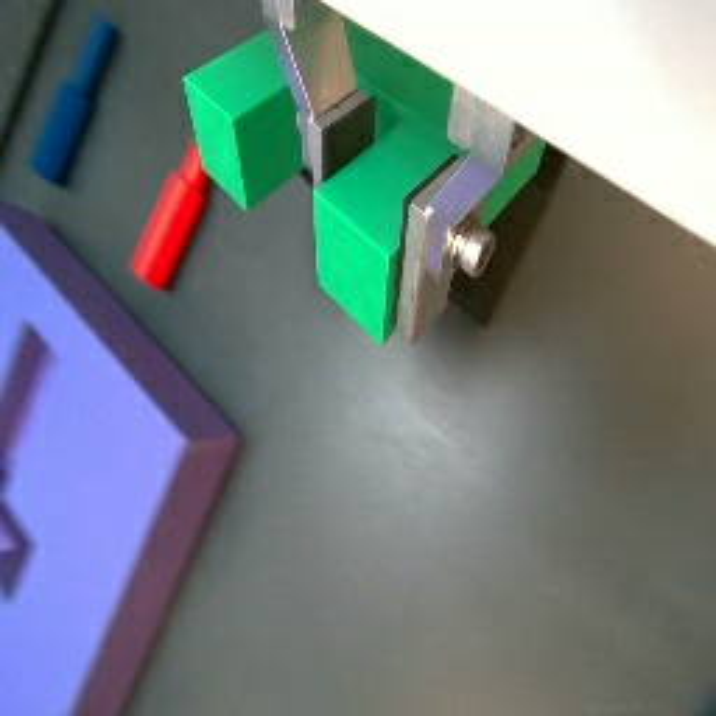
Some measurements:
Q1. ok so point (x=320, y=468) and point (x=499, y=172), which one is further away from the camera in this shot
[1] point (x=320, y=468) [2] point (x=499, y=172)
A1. [1]

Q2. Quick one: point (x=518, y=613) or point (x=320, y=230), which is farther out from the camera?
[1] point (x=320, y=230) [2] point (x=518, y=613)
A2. [2]

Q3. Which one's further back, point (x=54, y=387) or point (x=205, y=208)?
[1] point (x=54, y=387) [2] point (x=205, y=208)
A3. [2]

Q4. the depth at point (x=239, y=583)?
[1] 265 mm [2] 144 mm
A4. [1]

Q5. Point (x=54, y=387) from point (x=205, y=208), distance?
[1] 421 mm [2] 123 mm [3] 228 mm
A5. [2]

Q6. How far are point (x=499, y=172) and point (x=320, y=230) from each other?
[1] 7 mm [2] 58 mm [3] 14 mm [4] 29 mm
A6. [2]

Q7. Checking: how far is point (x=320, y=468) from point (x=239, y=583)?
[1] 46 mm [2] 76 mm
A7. [2]

